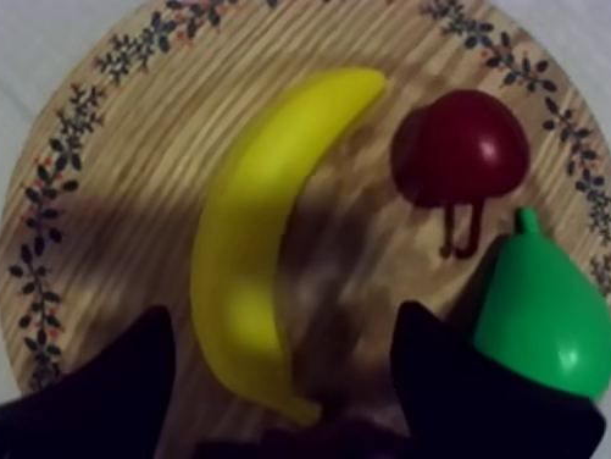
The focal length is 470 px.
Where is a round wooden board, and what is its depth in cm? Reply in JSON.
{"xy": [50, 244], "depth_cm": 20.3}
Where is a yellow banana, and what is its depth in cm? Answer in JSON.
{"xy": [257, 232], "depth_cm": 18.2}
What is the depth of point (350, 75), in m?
0.191
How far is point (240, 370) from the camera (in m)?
0.193
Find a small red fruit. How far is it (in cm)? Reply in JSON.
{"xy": [462, 147], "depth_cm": 17.3}
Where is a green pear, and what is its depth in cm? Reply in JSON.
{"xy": [544, 319], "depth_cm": 16.6}
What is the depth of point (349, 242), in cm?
21.6
